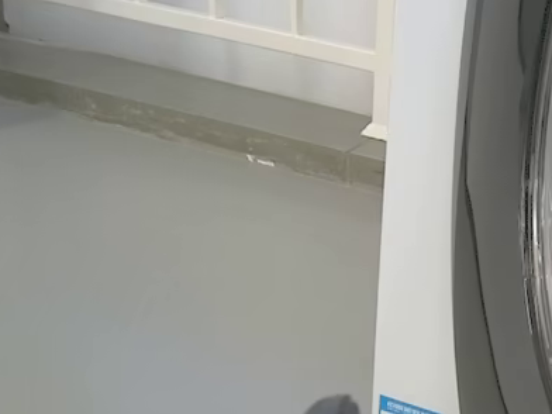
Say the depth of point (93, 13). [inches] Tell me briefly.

Relative to the camera, point (93, 13) sits at a depth of 62.2 inches.

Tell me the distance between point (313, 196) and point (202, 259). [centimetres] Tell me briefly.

The real-world distance between point (313, 196) and point (202, 259) is approximately 28.1 centimetres.

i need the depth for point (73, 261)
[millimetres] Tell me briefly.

In this image, the depth of point (73, 261) is roughly 1105 millimetres.

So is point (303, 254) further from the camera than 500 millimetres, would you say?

Yes

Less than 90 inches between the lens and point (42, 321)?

Yes

